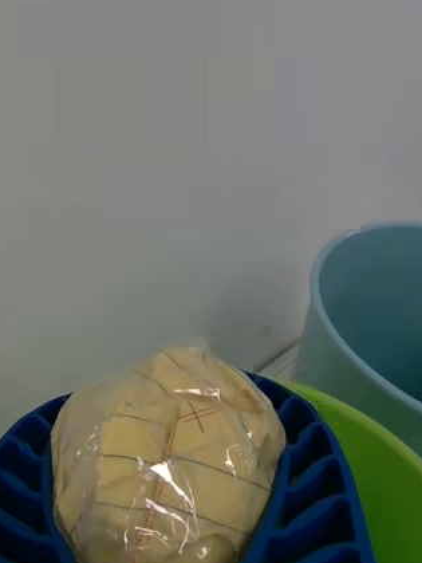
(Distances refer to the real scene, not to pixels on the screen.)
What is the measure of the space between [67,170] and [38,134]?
0.028 metres

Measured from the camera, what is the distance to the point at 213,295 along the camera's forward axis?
16.54 inches

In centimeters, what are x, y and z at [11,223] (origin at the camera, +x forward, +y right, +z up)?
(25.7, -10.1, 3.0)

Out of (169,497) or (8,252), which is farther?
(8,252)

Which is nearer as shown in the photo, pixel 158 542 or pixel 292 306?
pixel 158 542

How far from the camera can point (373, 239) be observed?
346mm

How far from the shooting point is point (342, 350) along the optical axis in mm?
258

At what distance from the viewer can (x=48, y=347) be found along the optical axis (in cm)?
32.0

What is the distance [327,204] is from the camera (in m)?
0.478

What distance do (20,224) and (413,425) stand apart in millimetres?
207

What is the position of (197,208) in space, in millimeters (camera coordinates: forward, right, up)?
(354, -9, 50)

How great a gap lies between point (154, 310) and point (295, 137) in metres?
0.166

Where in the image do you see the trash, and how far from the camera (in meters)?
(168,497), 0.094 meters

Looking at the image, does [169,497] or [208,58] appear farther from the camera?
[208,58]

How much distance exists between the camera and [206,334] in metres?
0.442

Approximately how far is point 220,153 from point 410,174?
12.41 inches

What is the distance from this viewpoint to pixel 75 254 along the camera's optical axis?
29.8 centimetres

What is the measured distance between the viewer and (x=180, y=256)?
0.367 metres
